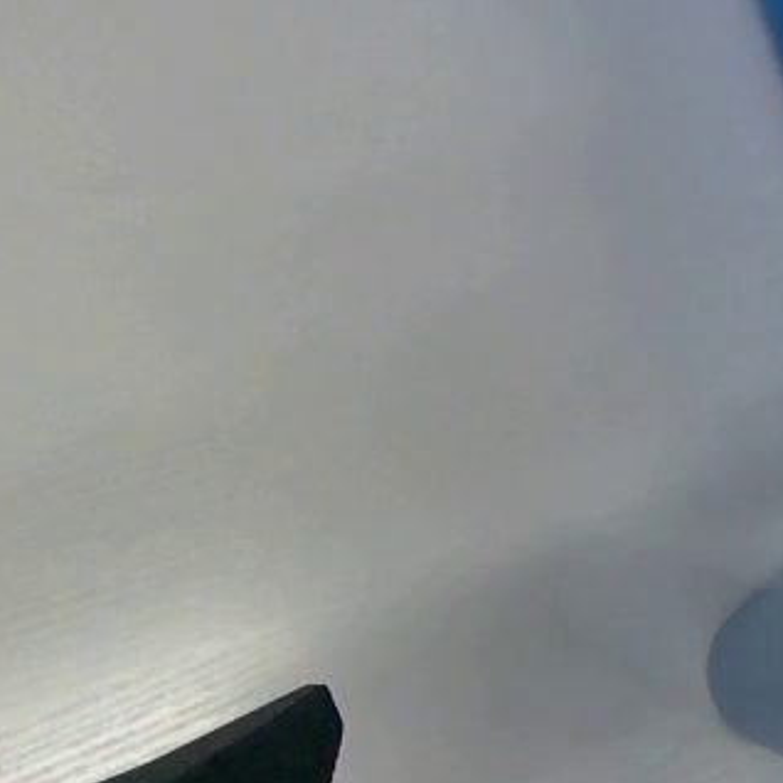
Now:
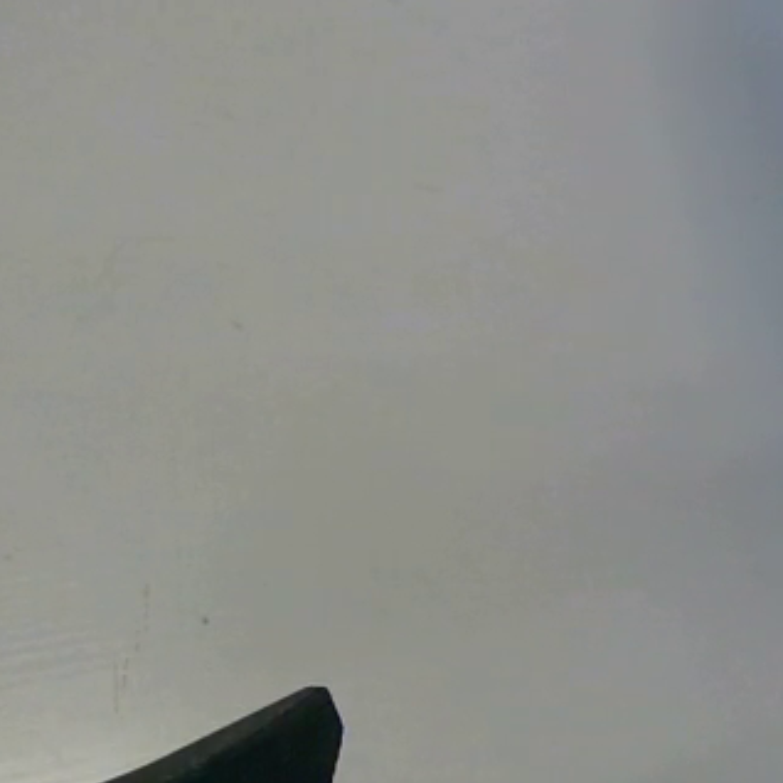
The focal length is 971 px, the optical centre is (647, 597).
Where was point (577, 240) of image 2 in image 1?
[323, 207]
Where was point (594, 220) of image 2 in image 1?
[345, 168]
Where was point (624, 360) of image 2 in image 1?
[412, 370]
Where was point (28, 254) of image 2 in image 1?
out of view
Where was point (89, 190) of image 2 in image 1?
out of view
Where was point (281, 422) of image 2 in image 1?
out of view
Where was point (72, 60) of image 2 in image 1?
out of view
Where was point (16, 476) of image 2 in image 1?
out of view
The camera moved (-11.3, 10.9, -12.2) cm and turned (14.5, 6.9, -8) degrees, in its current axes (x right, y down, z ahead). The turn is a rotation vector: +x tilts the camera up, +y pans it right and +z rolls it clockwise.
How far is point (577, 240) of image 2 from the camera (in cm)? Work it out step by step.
In image 1: (323, 207)
Lens distortion: small
With the camera's turn undone = (323, 207) rotated by (-14.5, -6.9, 8) degrees = (256, 413)
Disparity in x = 256 - 577 = -321 px
Pixels from centre = 256 - 647 = -391 px
Depth = (focal length * move right - pixels from centre * move ahead) / disparity = (971 * (-11.3) - (-391) * (-12.2)) / (-321) = (-10972.3 - 4770.2) / (-321) = -15742.5 / (-321) = 49.0 cm
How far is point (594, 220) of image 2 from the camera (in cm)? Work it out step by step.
In image 1: (345, 168)
Lens distortion: small
With the camera's turn undone = (345, 168) rotated by (-14.5, -6.9, 8) degrees = (286, 383)
Disparity in x = 286 - 594 = -308 px
Pixels from centre = 286 - 647 = -361 px
Depth = (focal length * move right - pixels from centre * move ahead) / disparity = (971 * (-11.3) - (-361) * (-12.2)) / (-308) = (-10972.3 - 4404.2) / (-308) = -15376.5 / (-308) = 49.9 cm
